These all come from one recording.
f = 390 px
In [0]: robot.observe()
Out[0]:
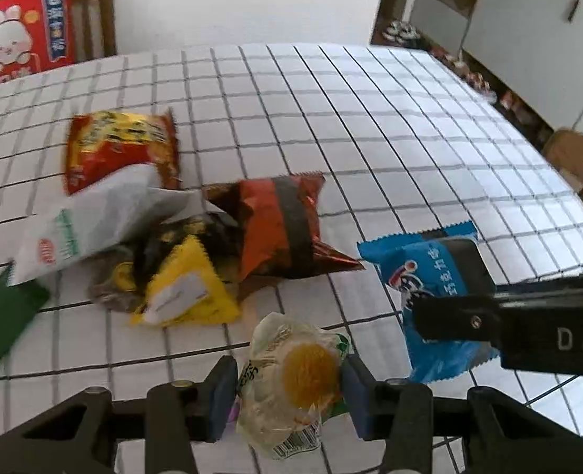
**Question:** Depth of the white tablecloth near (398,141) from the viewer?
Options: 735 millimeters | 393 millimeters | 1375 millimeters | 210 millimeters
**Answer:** 393 millimeters

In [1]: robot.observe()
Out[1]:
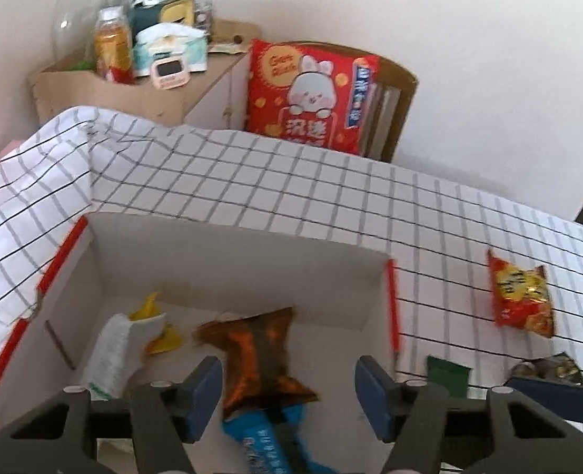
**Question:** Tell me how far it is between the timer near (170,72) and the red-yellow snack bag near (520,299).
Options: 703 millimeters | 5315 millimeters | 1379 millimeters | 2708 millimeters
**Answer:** 703 millimeters

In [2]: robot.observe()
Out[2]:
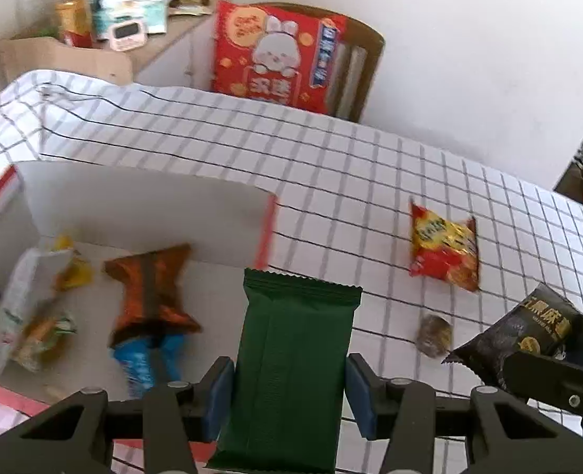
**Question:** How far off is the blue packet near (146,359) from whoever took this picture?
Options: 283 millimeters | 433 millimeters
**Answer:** 283 millimeters

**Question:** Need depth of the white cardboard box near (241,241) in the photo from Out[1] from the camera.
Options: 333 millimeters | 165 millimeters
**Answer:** 333 millimeters

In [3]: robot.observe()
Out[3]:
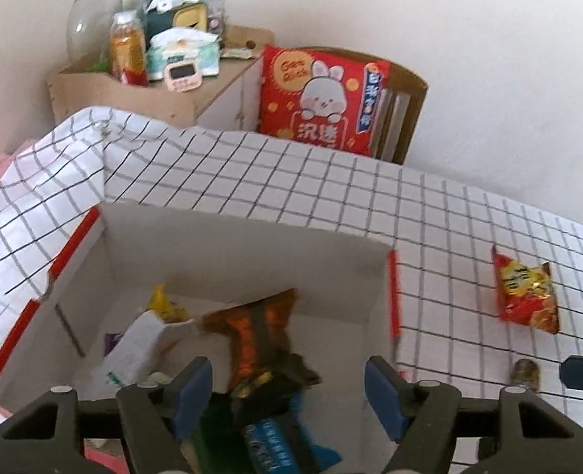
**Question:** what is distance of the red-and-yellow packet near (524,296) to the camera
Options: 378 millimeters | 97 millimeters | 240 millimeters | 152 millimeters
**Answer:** 378 millimeters

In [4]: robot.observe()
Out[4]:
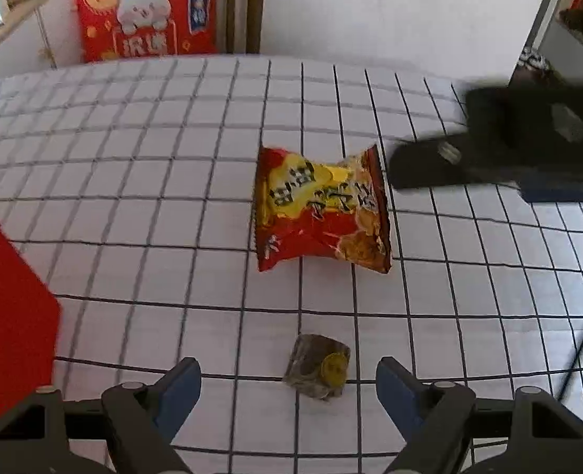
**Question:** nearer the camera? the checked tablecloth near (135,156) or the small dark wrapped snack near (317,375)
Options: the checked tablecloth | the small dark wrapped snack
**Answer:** the small dark wrapped snack

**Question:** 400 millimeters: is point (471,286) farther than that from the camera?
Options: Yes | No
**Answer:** No

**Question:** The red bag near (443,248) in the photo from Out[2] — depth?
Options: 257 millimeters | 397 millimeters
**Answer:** 397 millimeters

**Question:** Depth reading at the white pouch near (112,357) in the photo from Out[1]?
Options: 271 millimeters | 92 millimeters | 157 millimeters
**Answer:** 271 millimeters

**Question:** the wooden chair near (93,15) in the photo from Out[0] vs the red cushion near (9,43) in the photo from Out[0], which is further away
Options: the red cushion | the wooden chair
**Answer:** the wooden chair

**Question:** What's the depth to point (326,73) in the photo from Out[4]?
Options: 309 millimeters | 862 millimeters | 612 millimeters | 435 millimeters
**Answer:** 435 millimeters

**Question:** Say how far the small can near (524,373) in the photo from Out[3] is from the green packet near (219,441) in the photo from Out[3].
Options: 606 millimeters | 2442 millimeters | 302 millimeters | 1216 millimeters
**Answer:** 302 millimeters

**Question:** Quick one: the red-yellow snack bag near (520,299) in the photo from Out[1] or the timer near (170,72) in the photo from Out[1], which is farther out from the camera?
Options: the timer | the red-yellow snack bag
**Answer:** the timer

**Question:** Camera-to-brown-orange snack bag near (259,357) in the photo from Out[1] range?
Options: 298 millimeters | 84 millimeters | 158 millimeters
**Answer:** 298 millimeters

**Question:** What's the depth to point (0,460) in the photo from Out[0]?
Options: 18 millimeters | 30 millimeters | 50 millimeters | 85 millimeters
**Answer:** 50 millimeters

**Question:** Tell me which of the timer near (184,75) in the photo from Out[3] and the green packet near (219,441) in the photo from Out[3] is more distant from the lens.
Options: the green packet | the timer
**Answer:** the timer

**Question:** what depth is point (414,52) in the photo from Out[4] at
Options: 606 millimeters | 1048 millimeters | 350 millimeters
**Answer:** 1048 millimeters

